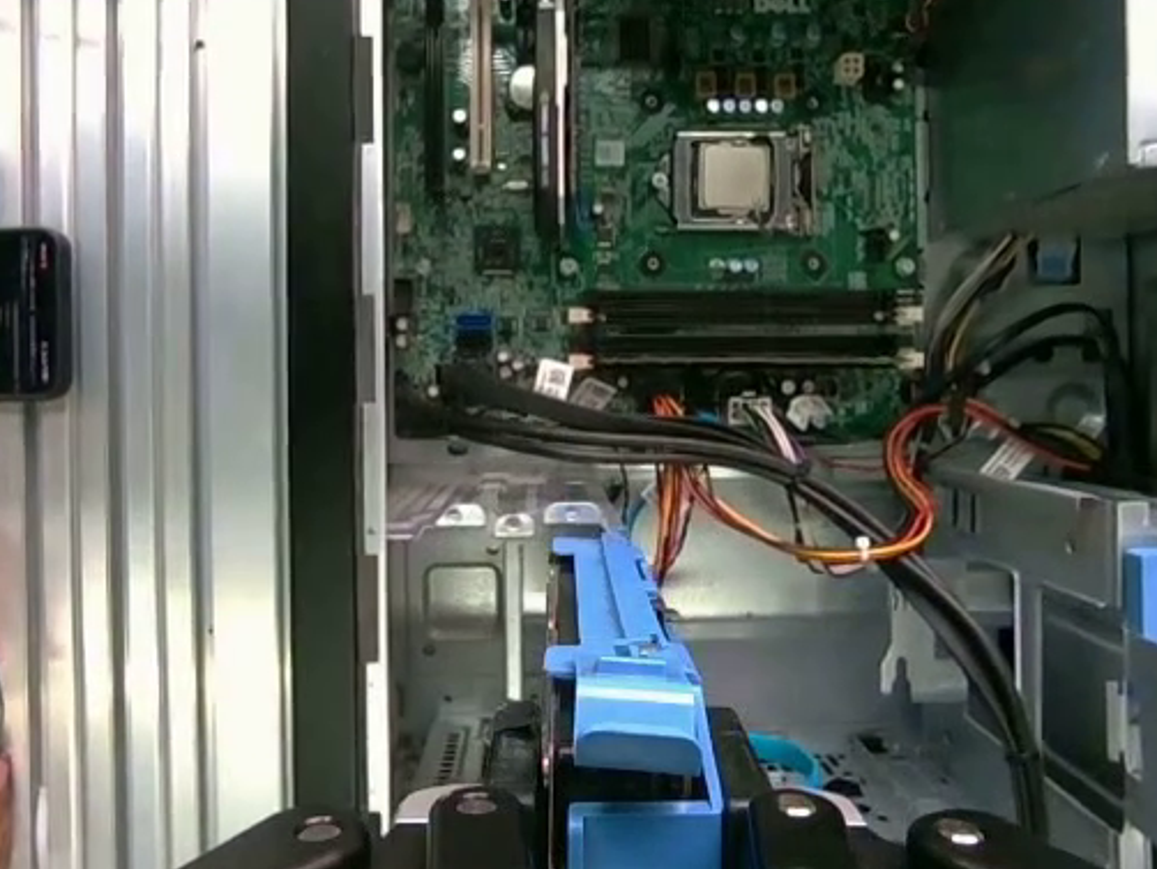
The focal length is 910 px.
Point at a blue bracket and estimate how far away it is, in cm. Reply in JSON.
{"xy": [644, 860], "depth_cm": 11.9}
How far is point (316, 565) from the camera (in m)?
0.26
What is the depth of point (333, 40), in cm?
26.1
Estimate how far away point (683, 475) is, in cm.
36.1
